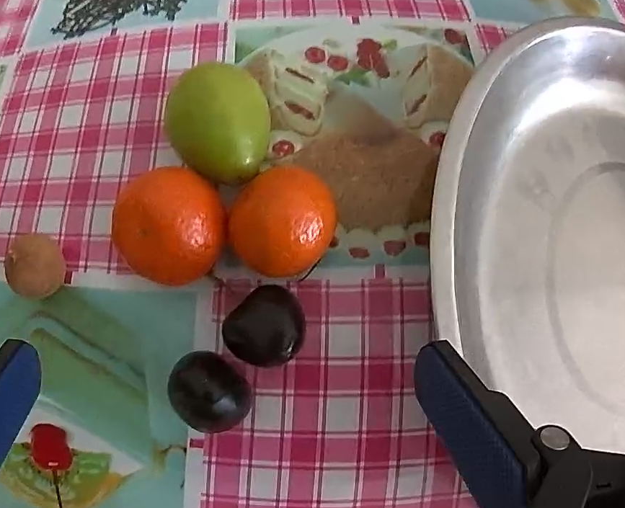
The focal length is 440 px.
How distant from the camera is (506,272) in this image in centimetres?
16.1

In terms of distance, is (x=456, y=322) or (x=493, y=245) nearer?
(x=456, y=322)

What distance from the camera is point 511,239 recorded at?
16.5 cm

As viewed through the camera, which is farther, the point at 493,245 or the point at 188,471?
the point at 493,245

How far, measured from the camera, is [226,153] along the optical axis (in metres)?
0.141

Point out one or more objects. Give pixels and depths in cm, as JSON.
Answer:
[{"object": "steel bowl", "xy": [501, 97], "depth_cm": 15.5}, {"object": "green mango", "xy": [220, 122], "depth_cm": 14.0}]

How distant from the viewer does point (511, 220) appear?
0.546 feet

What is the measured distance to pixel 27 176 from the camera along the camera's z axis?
170 millimetres

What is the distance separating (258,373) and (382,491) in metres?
0.064

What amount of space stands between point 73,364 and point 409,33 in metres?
0.207

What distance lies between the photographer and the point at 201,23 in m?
0.190

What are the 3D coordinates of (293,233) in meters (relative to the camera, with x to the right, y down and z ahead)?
(-0.006, -0.006, 0.135)

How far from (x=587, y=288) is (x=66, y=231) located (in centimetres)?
22.1

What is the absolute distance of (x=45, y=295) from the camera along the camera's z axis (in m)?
0.146

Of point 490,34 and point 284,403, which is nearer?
point 284,403

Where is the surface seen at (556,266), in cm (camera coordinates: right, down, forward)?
(10.2, 0.7, 16.3)

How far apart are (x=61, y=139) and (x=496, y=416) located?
198 millimetres

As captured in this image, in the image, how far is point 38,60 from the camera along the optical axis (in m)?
0.187
